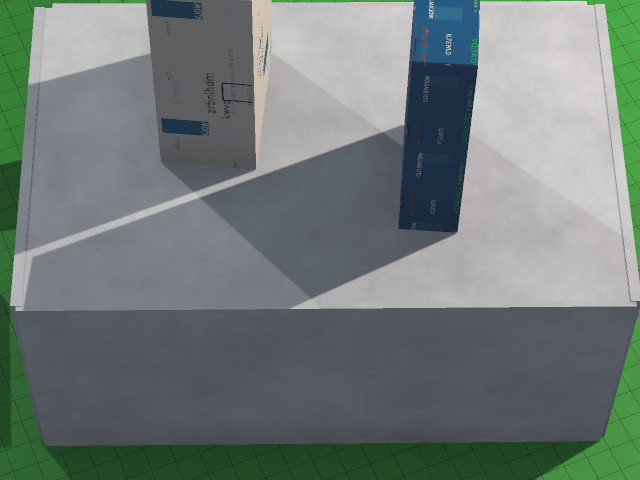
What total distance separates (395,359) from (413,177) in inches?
5.25

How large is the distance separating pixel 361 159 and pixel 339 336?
119 mm

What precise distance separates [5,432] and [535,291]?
1.279ft

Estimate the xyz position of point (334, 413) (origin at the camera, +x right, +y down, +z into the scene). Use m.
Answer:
(0.010, 0.116, 1.335)

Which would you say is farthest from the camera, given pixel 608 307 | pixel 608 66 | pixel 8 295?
pixel 8 295

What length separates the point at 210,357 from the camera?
4.168 feet

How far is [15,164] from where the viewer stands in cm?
149.8

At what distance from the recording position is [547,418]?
4.414ft

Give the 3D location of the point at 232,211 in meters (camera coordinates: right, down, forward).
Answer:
(-0.055, -0.018, 1.263)

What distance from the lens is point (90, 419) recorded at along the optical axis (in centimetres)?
133.6

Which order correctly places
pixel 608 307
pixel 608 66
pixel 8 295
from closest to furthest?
1. pixel 608 307
2. pixel 608 66
3. pixel 8 295

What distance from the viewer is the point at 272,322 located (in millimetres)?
1236

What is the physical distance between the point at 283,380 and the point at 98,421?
0.444ft

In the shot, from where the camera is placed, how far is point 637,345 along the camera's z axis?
1.42 meters

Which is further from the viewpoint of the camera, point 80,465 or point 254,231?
point 80,465

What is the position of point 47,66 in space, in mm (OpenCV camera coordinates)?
(-181, -115, 1326)

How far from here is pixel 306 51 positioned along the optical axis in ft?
4.38

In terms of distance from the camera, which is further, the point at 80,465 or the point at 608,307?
the point at 80,465

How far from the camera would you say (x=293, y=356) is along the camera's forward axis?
1.27m

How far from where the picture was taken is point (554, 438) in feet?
4.49

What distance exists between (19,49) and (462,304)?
0.50 meters

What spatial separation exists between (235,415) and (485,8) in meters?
0.32
